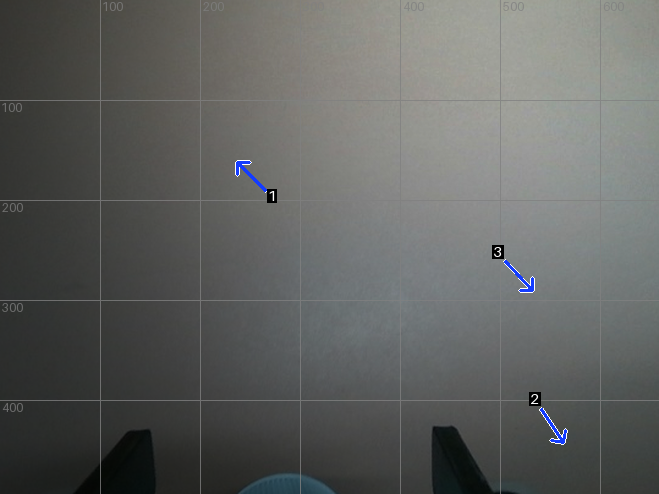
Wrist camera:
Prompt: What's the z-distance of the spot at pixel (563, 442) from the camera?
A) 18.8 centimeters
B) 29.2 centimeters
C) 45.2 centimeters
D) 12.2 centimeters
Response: B)

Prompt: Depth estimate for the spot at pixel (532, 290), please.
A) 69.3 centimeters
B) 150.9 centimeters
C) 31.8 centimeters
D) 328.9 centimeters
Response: C)

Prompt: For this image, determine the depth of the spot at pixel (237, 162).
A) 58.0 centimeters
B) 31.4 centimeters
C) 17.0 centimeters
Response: B)

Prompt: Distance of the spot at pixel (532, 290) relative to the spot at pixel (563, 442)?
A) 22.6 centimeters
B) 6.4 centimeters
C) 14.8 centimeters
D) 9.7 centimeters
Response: D)

